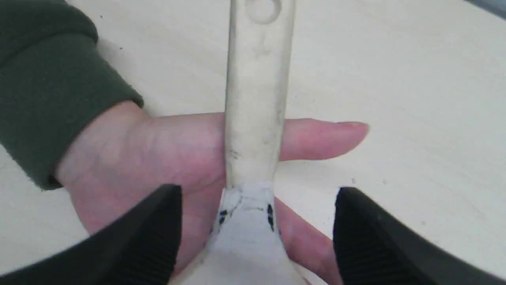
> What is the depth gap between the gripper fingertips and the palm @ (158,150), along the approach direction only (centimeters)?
Roughly 2.6 cm.
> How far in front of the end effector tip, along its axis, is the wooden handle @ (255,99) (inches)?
The wooden handle @ (255,99) is 0.6 in ahead.
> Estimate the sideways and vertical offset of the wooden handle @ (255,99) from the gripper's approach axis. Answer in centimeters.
Move 0.2 cm left and 3.5 cm up.
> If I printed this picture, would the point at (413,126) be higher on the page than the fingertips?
Yes.
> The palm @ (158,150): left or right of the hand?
Confirmed: left.
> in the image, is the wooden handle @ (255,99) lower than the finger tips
No.
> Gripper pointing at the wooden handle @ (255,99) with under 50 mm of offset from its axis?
Yes.
